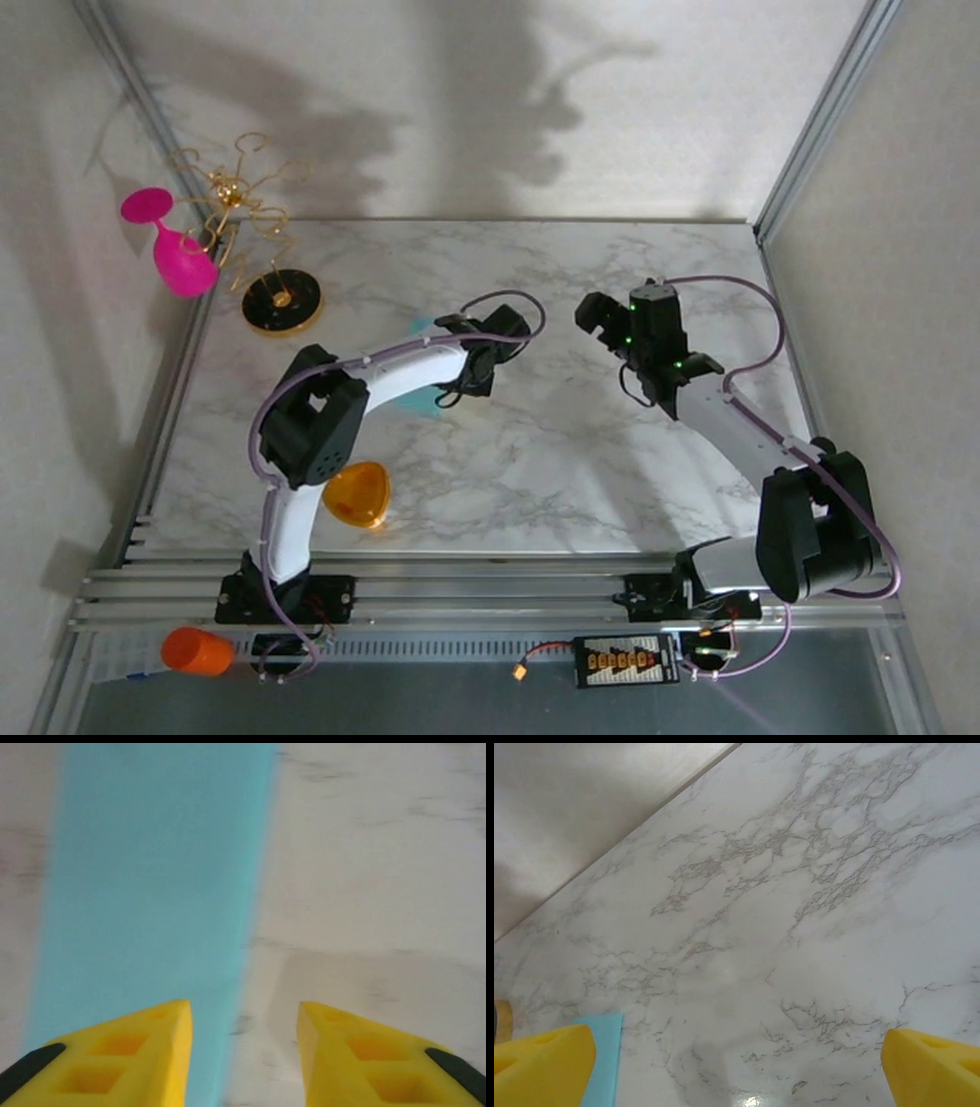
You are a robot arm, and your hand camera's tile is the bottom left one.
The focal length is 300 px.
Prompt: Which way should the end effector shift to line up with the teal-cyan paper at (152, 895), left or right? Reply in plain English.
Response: Aligning the TCP with the teal-cyan paper at (152, 895) requires a shift to the left.

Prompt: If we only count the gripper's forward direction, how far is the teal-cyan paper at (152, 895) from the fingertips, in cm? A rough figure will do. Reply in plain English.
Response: Depth-wise, along the approach, the teal-cyan paper at (152, 895) lies in front of the fingers by 6 cm.

